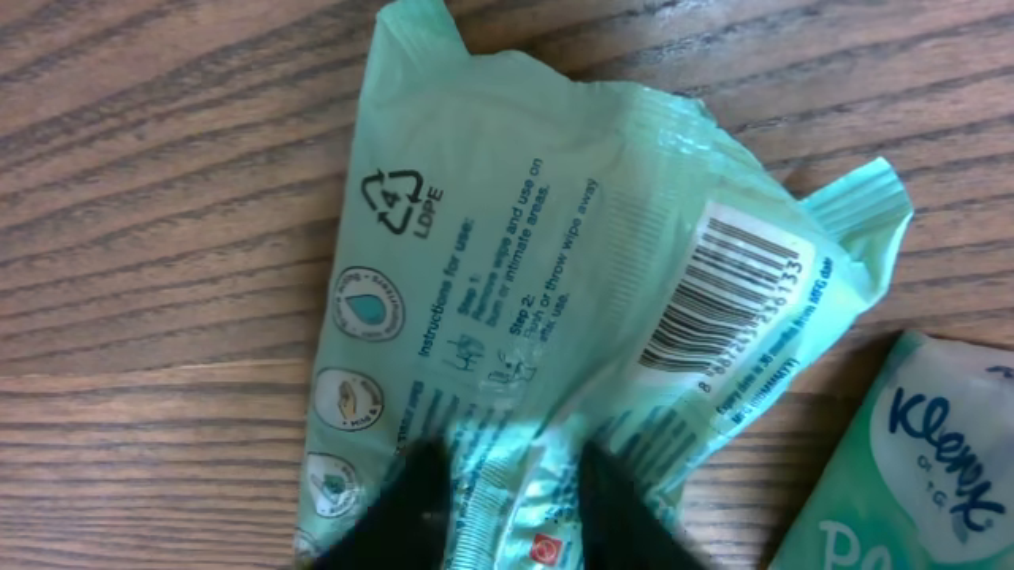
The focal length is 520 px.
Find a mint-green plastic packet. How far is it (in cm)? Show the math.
Pixel: (539, 271)
Opposite edges: (332, 274), (816, 357)
Apparent size = √((816 − 332)² + (357 − 274)²) = 491 px
True size ≈ 7.5 cm
Depth = focal length × true size / apparent size = 520 × 7.5 / 491 = 7.9 cm
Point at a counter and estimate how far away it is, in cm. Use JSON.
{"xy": [159, 143], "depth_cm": 9.6}
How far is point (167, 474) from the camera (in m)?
0.129
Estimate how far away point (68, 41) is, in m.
0.091
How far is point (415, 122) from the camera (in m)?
0.072
